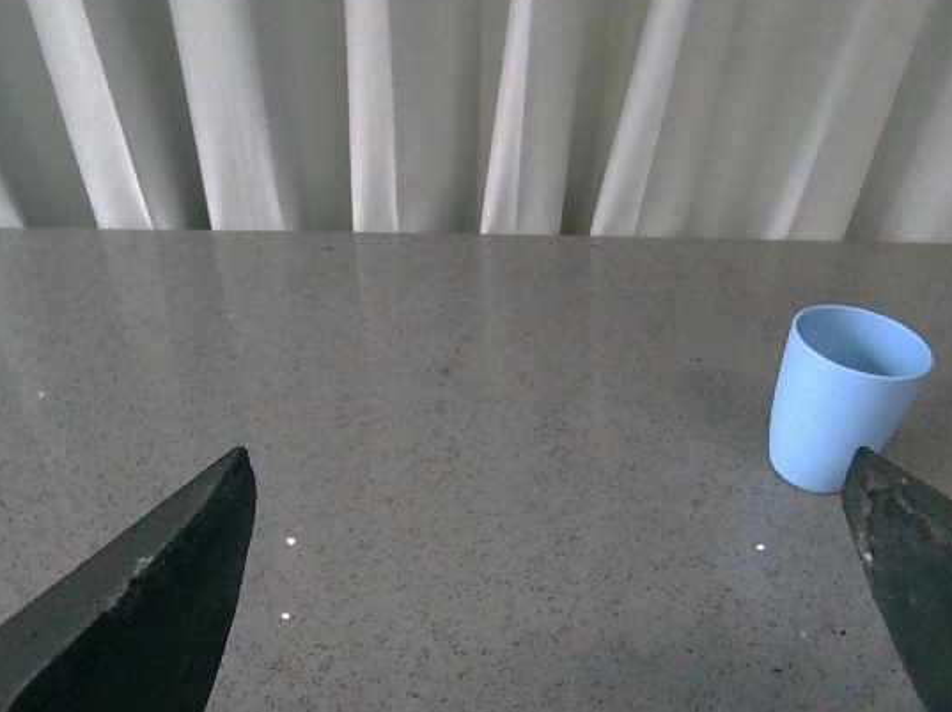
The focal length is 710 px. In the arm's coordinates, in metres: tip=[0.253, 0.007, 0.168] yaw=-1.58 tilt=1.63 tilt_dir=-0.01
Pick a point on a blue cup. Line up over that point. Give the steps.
Blue cup: at (825, 390)
Spot straight below the gripper: below the image
Error right in the image ~ 0.193 m
Error up in the image ~ 0.256 m
Image right, in the arm's axes = (cos(yaw), sin(yaw)) = (cos(-1.58), sin(-1.58)) = (-0.009, -1.000)
Image up, in the arm's axes = (-sin(yaw), cos(yaw)) = (1.000, -0.009)
Move = error right * image right + error up * image up = 0.193 * (-0.009, -1.000) + 0.256 * (1.000, -0.009) = (0.254, -0.195) m
Goal = tip + move = (0.253, 0.007) + (0.254, -0.195) = (0.507, -0.188) m
Length of the move = sqrt(0.254**2 + (-0.195)**2) = 0.320 m
Lined up before moving (within 0.02 m)? 0.320 >= 0.02, so no
